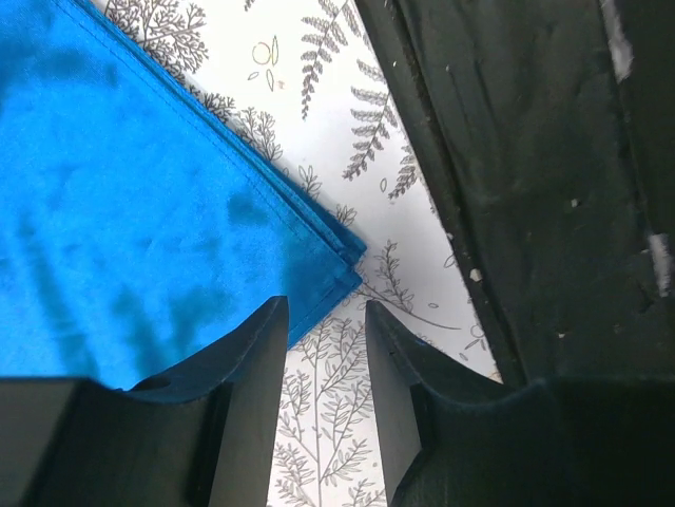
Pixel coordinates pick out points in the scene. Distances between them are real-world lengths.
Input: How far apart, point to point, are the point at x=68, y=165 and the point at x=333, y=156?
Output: 11.6 cm
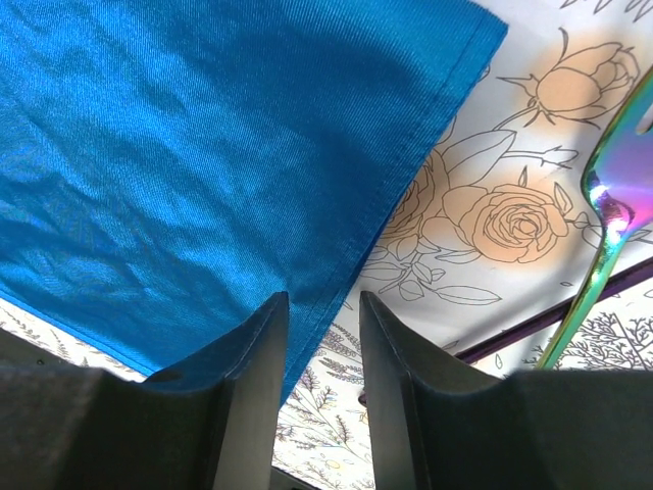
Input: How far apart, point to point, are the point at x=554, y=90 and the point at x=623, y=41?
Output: 1.5 cm
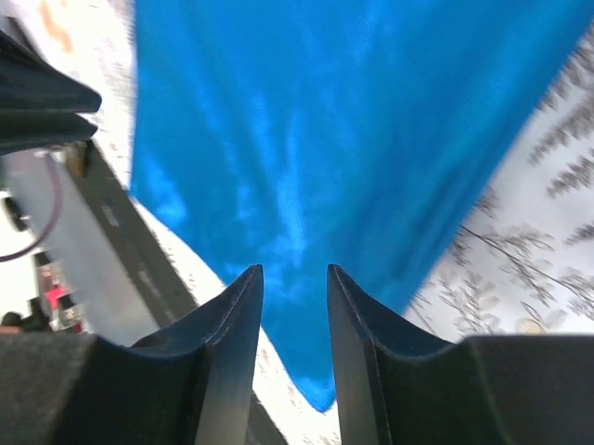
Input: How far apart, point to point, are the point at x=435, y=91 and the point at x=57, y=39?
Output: 38.6 cm
